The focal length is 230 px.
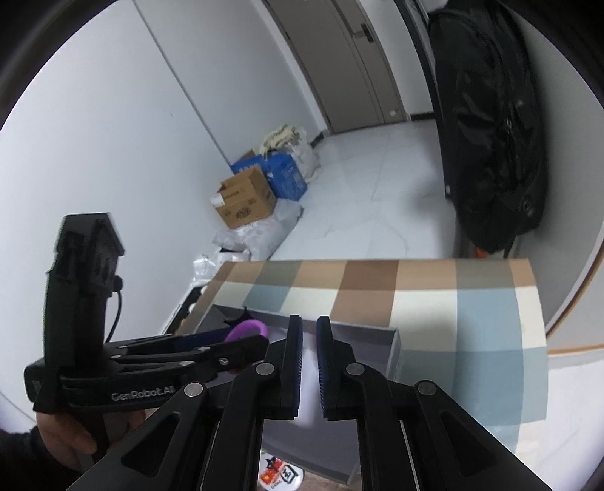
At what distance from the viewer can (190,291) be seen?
1.03 meters

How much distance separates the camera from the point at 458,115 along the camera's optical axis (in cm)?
21.8

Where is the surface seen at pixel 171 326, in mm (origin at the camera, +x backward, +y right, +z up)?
(-917, -635, -298)

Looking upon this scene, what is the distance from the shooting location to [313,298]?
25.6cm

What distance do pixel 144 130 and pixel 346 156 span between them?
4.515 feet

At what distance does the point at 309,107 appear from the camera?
2003 mm

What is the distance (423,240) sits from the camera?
2.595 feet

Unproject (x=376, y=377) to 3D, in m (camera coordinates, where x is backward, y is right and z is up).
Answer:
(-0.069, 0.023, -0.038)

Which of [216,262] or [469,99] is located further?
[216,262]

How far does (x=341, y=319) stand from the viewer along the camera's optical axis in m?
0.22

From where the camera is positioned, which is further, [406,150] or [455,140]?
[406,150]

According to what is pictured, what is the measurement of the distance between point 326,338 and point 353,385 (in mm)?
28

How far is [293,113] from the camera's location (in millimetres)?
1780

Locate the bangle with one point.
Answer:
[249, 327]

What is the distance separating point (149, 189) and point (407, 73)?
2166 millimetres

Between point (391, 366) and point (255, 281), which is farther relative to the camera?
point (255, 281)

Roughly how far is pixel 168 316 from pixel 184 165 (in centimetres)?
74.0

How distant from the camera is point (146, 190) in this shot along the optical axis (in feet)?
2.68
